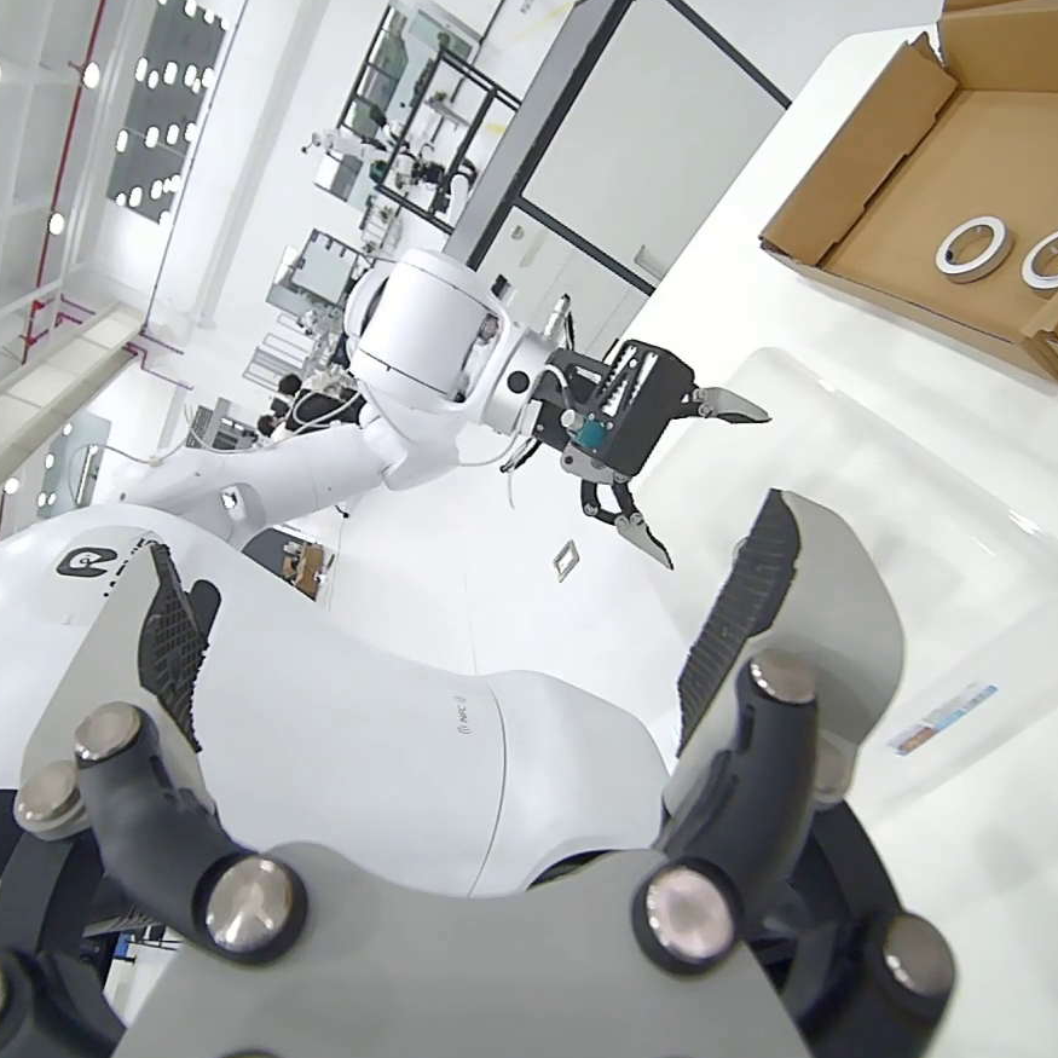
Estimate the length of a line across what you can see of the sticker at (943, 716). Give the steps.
Real size ≈ 6.9 cm
Opposite edges: (895, 750), (991, 684)
Size in pixels = √((991 − 895)² + (750 − 684)²) = 116 px
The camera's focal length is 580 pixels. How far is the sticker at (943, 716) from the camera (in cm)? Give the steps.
Distance = focal length × real size / size in pixels = 580 × 6.9 / 116 = 34.5 cm
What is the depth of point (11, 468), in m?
4.562
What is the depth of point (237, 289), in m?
5.221
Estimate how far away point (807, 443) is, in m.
0.508
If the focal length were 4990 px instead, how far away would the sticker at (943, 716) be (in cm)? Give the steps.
Distance = focal length × real size / size in pixels = 4990 × 6.9 / 116 = 296.8 cm
